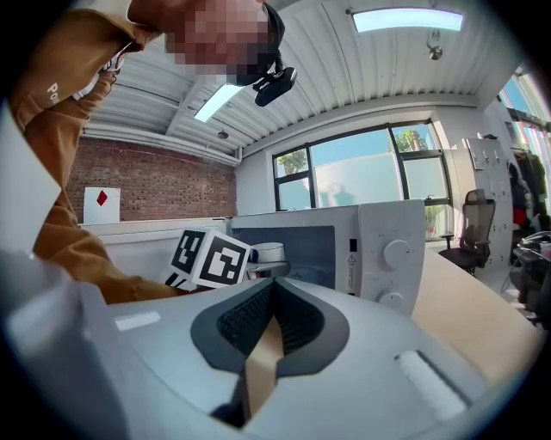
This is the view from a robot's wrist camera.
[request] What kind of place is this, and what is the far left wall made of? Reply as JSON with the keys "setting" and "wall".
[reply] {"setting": "indoor workspace", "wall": "brick"}
[request] So how far away from us is the cup at (268, 254) in this picture, in m? Format: JSON
[reply] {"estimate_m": 0.25}
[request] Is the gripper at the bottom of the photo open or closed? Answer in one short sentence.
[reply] It is hard to be sure, but its fingertips look close together, so it seems mostly closed.
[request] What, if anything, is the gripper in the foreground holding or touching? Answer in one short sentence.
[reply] It doesn't appear to be holding or touching any object.
[request] Which object, point (217, 264) or point (255, 173), has more distance to the camera? Format: JSON
[reply] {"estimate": "point (255, 173)"}
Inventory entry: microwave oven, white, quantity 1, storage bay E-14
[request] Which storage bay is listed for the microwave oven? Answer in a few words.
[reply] Bay E-14
[request] Any idea how far the cup at (268, 254) is from point (191, 156), in m? Format: JSON
[reply] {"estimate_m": 3.24}
